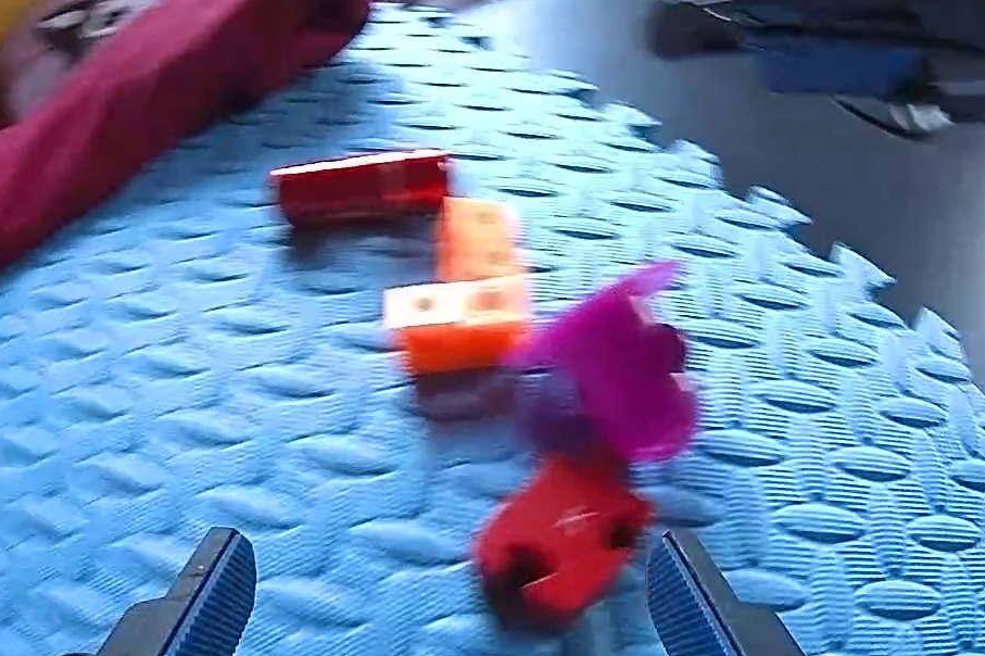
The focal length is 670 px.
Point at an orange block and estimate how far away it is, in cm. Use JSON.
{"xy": [444, 327], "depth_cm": 19.6}
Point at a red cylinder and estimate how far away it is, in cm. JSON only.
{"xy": [373, 185], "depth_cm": 24.3}
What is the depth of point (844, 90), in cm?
16.8
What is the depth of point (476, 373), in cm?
21.0
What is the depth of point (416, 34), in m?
0.391
